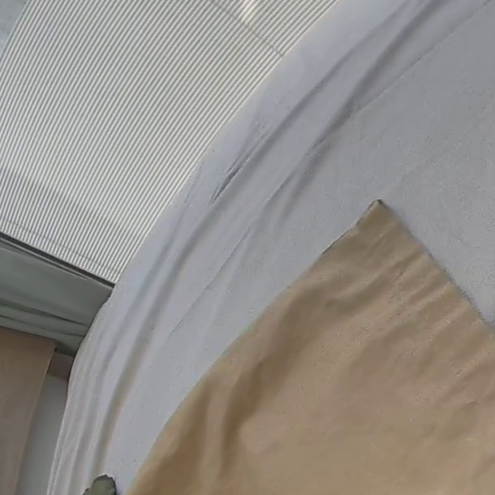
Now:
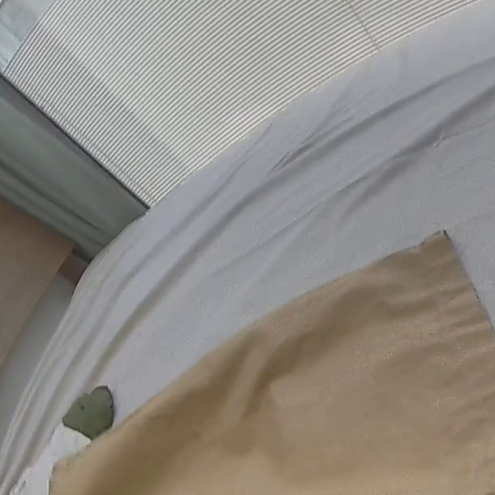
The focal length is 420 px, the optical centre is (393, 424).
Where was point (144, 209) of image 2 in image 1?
[110, 288]
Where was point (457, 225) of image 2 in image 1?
[392, 190]
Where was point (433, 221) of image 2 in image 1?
[366, 195]
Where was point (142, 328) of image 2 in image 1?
[126, 405]
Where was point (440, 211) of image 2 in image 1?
[371, 182]
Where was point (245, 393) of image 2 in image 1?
[216, 447]
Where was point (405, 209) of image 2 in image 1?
[335, 195]
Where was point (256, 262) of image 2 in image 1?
[208, 304]
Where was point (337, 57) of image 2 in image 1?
[247, 80]
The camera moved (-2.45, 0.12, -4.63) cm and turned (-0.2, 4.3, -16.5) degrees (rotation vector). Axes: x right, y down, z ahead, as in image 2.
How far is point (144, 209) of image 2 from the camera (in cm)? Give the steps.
In image 1: (110, 288)
Lens distortion: too large to triangulate
Depth by eye: about 106.5 cm
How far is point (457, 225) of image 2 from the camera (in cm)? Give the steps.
In image 1: (392, 190)
Lens distortion: too large to triangulate
Depth by eye: about 29.2 cm
